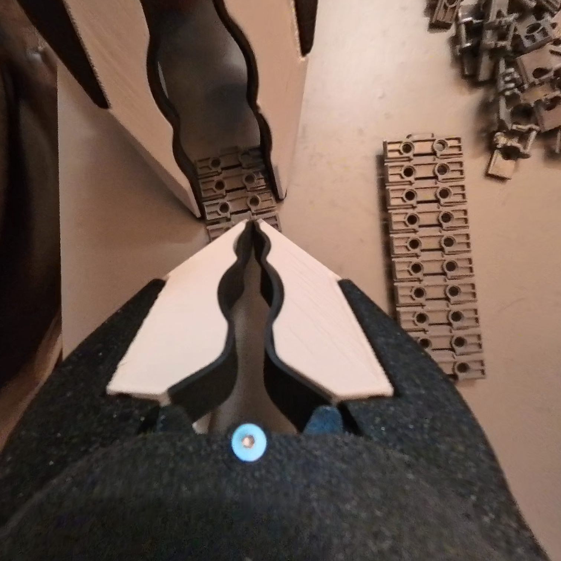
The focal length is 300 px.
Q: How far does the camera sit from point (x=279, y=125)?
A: 12 cm.
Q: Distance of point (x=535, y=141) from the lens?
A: 16 cm.
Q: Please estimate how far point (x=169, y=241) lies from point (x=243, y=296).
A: 5 cm.
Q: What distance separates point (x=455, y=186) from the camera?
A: 15 cm.
